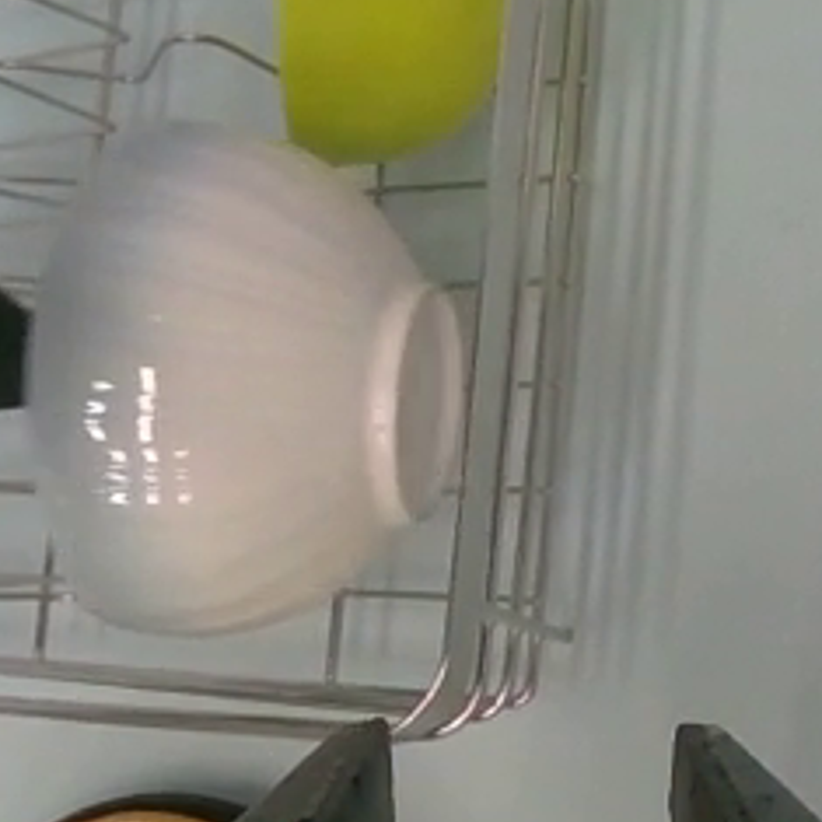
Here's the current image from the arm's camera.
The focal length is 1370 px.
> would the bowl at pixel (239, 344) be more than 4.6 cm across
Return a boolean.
true
